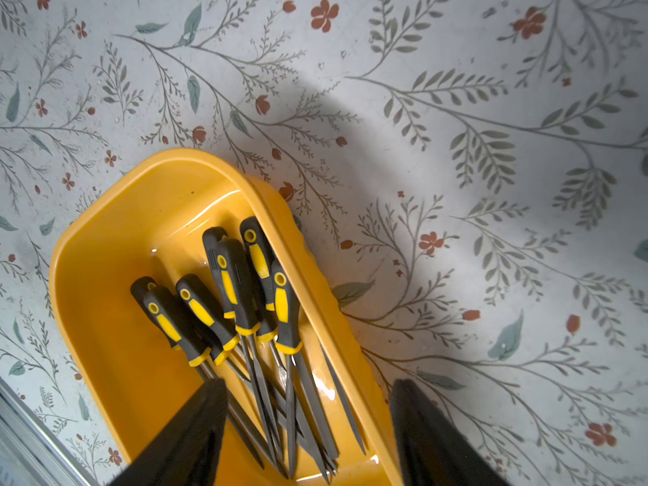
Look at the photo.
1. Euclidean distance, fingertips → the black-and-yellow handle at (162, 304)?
5.7 in
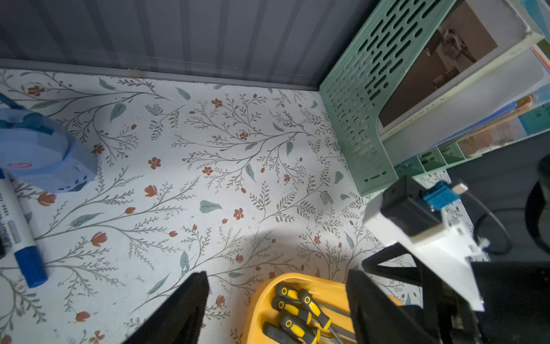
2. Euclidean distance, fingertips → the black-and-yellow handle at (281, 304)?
8.2 in
